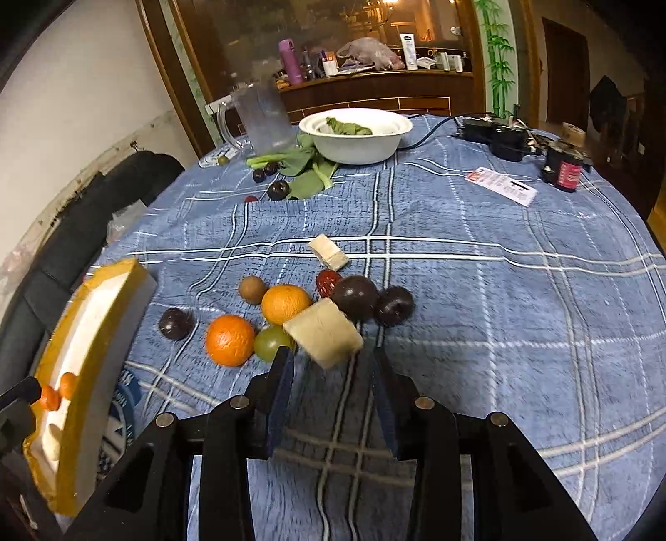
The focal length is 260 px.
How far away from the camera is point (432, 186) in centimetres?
24.6

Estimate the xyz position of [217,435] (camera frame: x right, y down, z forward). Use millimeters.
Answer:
(-32, 43, 60)

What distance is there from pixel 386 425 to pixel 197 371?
14.5cm

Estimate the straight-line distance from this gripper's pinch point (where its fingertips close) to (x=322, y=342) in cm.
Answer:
0.9

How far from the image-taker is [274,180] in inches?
13.38

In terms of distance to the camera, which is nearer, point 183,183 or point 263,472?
point 263,472

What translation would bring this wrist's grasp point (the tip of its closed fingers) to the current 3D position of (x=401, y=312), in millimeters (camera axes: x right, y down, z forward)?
(43, -21, 21)

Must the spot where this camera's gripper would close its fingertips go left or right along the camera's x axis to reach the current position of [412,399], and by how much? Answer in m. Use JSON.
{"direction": "right", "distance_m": 0.028}

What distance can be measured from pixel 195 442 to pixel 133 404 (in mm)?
162

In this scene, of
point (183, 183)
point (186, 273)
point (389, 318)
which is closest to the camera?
point (389, 318)

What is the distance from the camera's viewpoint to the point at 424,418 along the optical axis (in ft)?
0.229

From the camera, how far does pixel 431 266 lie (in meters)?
0.180

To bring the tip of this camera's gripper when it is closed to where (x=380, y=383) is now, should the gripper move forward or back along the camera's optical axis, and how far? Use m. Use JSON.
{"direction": "back", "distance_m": 0.034}

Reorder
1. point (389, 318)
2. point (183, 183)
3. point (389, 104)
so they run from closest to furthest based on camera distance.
point (389, 318), point (183, 183), point (389, 104)

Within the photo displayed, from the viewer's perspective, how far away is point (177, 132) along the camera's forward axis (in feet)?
3.977

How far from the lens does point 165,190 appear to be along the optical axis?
1.514 ft

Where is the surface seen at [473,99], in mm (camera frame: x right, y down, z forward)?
(546, -708, 651)

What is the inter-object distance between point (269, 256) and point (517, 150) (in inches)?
14.12

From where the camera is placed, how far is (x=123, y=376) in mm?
174

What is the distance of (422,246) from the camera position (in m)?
0.192

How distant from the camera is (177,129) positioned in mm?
1204

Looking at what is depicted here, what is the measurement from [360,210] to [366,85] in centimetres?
84.4

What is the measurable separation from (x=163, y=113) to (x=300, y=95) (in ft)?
3.302

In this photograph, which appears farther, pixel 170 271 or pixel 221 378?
pixel 170 271

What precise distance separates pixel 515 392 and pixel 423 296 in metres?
0.090

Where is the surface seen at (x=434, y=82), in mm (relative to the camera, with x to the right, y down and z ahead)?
(386, -748, 651)

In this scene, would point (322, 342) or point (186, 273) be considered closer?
point (322, 342)
